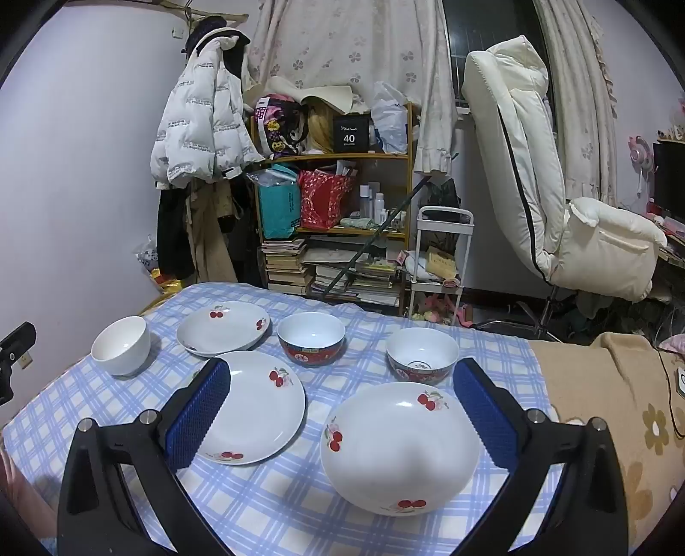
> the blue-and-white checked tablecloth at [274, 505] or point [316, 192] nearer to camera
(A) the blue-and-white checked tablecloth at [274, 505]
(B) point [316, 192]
(A) the blue-and-white checked tablecloth at [274, 505]
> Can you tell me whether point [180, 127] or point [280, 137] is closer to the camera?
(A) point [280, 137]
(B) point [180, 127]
(B) point [180, 127]
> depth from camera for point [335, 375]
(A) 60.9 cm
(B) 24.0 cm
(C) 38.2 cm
(C) 38.2 cm
